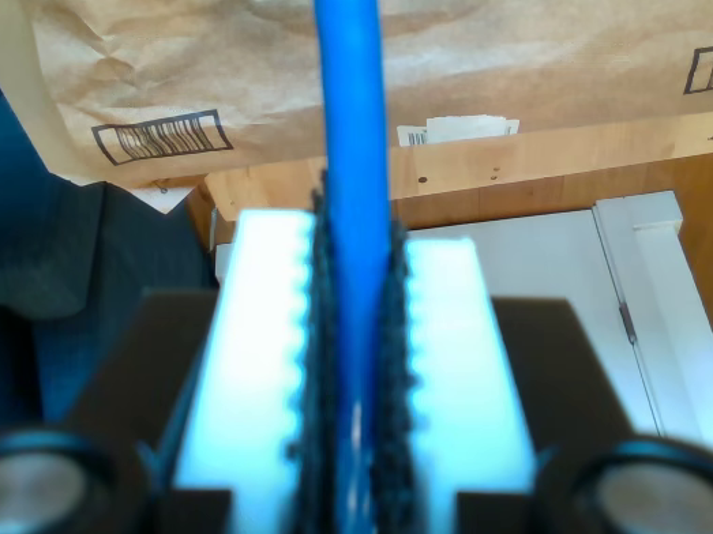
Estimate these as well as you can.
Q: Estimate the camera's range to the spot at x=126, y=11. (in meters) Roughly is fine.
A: 0.44m.
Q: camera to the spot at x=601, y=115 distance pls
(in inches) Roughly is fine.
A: 20in.
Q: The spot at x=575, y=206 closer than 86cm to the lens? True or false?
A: False.
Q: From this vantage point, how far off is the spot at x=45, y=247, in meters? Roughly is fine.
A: 1.07m.
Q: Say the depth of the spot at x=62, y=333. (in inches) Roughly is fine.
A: 46in.
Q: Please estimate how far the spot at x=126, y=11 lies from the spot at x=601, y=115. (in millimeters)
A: 287mm.
